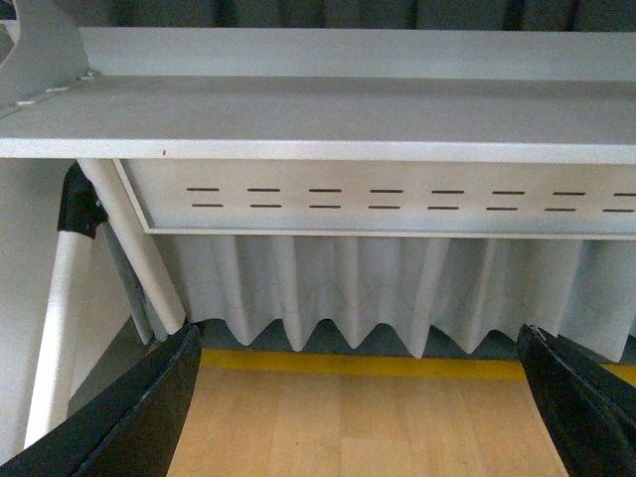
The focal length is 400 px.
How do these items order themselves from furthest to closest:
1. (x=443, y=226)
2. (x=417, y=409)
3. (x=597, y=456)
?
1. (x=417, y=409)
2. (x=443, y=226)
3. (x=597, y=456)

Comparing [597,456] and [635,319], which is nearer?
[597,456]

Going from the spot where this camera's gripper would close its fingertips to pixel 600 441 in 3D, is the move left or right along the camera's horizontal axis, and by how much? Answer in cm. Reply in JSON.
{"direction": "right", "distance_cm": 4.4}

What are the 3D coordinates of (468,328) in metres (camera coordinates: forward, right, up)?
(0.748, 0.285, -0.159)

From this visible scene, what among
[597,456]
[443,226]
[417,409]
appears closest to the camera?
[597,456]

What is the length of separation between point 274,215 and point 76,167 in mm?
265

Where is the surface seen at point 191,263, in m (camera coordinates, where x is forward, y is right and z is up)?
(0.734, -0.234, -0.036)

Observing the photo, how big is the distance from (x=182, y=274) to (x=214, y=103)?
39.7 cm

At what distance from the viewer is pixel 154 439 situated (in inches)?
3.07

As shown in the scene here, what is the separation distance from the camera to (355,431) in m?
0.672

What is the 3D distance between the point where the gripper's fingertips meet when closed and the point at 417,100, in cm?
41.6

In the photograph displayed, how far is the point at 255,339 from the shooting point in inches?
32.41

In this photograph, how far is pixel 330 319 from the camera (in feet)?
2.693

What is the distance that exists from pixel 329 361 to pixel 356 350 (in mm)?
68

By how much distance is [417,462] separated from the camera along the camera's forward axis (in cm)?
63.3

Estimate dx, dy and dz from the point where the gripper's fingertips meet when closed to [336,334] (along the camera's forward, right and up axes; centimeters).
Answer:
(72.1, 3.0, -16.5)

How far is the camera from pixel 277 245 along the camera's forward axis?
0.668m

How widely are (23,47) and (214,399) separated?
1.945 feet

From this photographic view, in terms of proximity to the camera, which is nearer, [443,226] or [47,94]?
[47,94]

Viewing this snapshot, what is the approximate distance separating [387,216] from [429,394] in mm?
364

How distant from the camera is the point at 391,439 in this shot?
66.3 centimetres

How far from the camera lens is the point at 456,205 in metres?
0.558

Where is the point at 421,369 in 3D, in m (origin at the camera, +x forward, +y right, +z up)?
(0.764, 0.201, -0.241)

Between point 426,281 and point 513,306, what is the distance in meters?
0.185

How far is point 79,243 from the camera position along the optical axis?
1.656 feet

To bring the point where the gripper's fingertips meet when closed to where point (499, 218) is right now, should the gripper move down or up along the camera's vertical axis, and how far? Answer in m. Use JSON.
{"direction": "up", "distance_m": 0.059}

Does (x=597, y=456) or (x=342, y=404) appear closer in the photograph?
(x=597, y=456)
